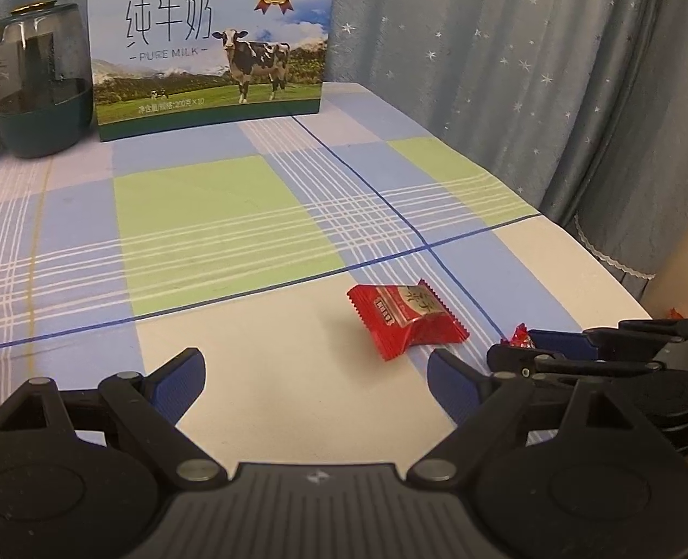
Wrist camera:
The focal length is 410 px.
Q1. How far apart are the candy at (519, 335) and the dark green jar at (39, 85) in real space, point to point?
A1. 18.9 inches

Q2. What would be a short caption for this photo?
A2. Robot gripper over a checked tablecloth

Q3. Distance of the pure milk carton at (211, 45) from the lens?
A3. 14.4 inches

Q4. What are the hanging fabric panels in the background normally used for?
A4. Covering a window or giving privacy

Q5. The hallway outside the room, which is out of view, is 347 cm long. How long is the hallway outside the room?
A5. 347 cm

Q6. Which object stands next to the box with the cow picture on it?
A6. A dark glass jar stands to the left of the box.

